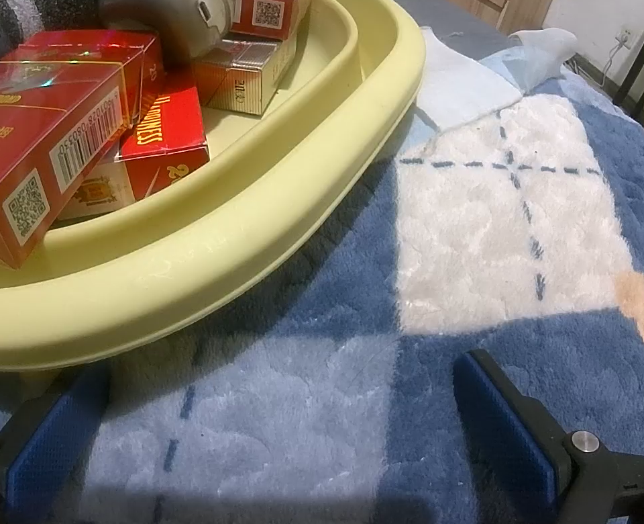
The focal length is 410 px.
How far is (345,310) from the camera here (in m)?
0.128

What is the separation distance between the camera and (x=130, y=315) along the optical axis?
8.2 cm

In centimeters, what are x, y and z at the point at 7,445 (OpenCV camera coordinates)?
(-6.5, 4.1, 6.4)

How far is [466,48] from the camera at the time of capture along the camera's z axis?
23.6cm

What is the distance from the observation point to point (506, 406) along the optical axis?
91mm

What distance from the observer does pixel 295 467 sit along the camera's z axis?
10.1cm

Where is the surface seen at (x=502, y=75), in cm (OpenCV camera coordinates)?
(11.0, -10.7, 21.7)

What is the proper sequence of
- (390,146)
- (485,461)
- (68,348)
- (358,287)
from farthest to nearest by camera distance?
(390,146)
(358,287)
(485,461)
(68,348)

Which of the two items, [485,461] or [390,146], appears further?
[390,146]

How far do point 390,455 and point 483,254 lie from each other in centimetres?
7.9

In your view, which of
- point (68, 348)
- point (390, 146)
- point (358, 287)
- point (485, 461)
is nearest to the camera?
point (68, 348)

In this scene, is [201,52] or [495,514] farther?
[201,52]

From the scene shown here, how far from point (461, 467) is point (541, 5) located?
6.745 ft

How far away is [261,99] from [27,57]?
9.9cm

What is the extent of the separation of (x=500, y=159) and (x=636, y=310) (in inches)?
3.59

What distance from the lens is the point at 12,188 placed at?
0.080 metres

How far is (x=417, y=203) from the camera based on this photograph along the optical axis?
0.155 metres

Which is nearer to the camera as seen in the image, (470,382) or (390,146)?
(470,382)

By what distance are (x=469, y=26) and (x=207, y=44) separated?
0.215 m

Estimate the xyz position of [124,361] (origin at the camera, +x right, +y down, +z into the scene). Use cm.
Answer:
(-5.6, 3.0, 11.0)

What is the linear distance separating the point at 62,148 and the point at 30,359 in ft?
0.186

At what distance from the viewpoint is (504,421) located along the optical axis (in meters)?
0.089

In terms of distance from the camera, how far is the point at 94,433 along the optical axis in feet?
0.315
